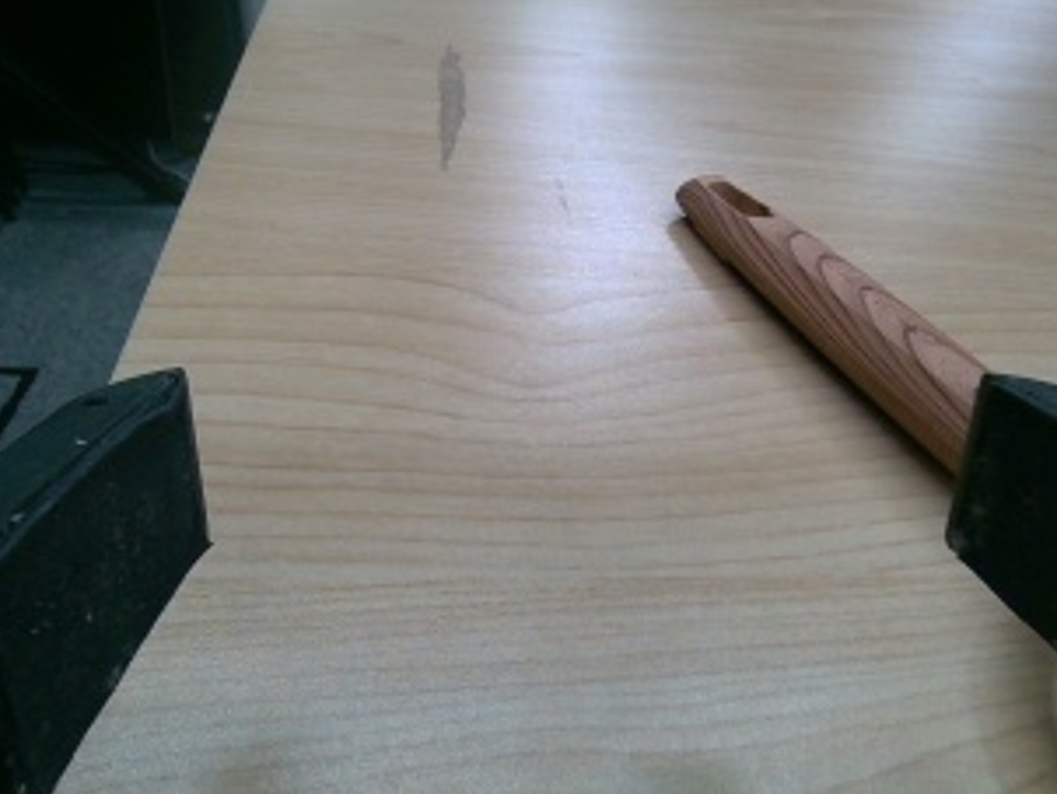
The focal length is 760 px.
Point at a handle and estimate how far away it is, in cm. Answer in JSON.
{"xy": [901, 358], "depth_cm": 16.0}
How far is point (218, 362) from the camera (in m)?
0.164
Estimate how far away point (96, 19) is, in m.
1.148
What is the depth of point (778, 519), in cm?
14.8
